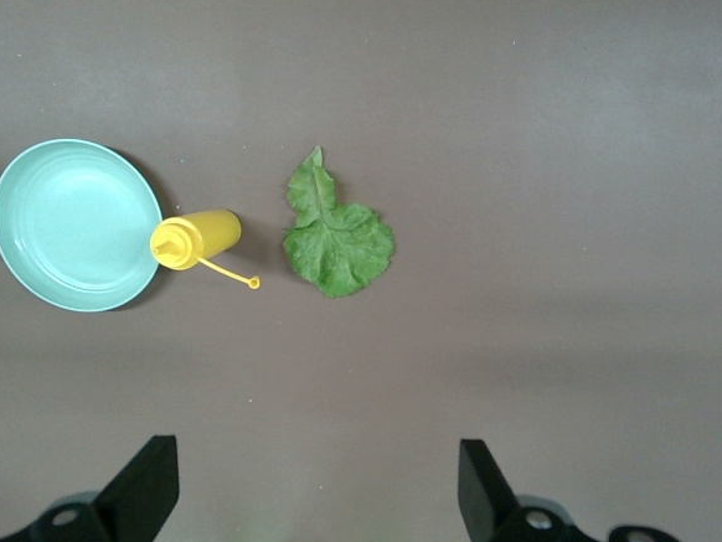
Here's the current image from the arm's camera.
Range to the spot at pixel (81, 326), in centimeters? 59.2cm
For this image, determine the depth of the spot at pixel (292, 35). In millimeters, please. 521mm
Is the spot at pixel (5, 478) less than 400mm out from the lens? no
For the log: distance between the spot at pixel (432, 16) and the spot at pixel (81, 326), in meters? 0.553m
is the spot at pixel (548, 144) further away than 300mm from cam yes
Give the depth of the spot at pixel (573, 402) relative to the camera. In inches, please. 23.7in
